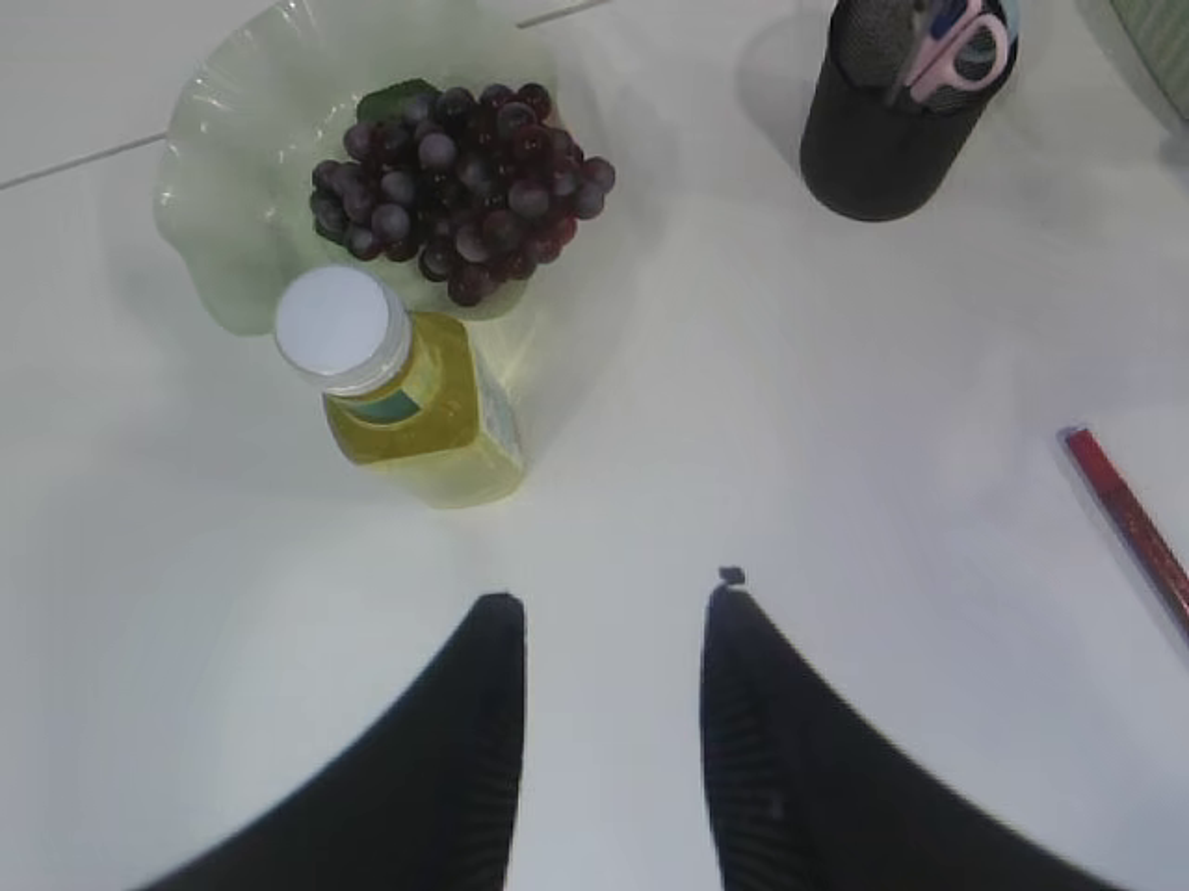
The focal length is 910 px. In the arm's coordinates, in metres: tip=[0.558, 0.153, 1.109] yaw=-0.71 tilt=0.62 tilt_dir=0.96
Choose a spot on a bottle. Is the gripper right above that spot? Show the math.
Bottle: pixel (418, 413)
Where the gripper would land: (652, 660)
Offset right in the picture ≈ -0.085 m
Offset up in the picture ≈ 0.091 m
Picture right, in the arm's axes = (cos(yaw), sin(yaw)) = (cos(-0.71), sin(-0.71)) = (0.758, -0.652)
Picture up, in the arm's axes = (-sin(yaw), cos(yaw)) = (0.652, 0.758)
Move = offset right × picture right + offset up × picture up = -0.085 × (0.758, -0.652) + 0.091 × (0.652, 0.758) = (-0.005, 0.124) m
Target = tip + move = (0.558, 0.153) + (-0.005, 0.124) = (0.553, 0.277) m
Distance to move = √((-0.005)² + 0.124²) = 0.124 m
Lined up (within 0.02 m)? 0.124 ≥ 0.02, so no
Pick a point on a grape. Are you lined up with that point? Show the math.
Grape: pixel (526, 195)
Where the gripper would land: (652, 660)
Offset right in the picture ≈ -0.053 m
Offset up in the picture ≈ 0.203 m
Picture right, in the arm's axes = (cos(yaw), sin(yaw)) = (cos(-0.71), sin(-0.71)) = (0.758, -0.652)
Picture up, in the arm's axes = (-sin(yaw), cos(yaw)) = (0.652, 0.758)
Move = offset right × picture right + offset up × picture up = -0.053 × (0.758, -0.652) + 0.203 × (0.652, 0.758) = (0.092, 0.188) m
Target = tip + move = (0.558, 0.153) + (0.092, 0.188) = (0.650, 0.341) m
Distance to move = √(0.092² + 0.188²) = 0.209 m
Lined up (within 0.02 m)? 0.209 ≥ 0.02, so no
